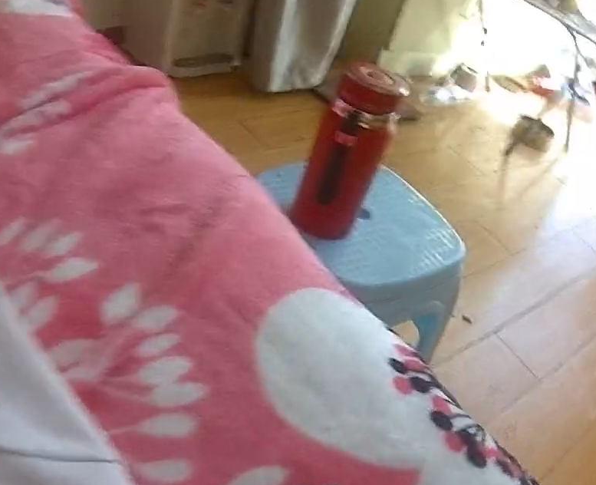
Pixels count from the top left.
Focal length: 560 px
- Tell me if point (132,12) is beyond 0.6 meters from the camera.
- yes
- Is point (293,64) at less than 4 meters from the camera?
- yes
- What depth does the camera see point (203,444) at?
- 0.18 meters, roughly.
- Is it point (439,117) or point (158,298) that's farther from the camera?
- The farther one is point (439,117).
- Need the farther of point (11,223) and point (580,235) from the camera.
- It would be point (580,235).
- Q: distance between point (158,298) and point (132,12)?
- They're about 1.42 meters apart.
- From point (580,235), how far is point (293,64)?
- Somewhere around 0.88 meters.
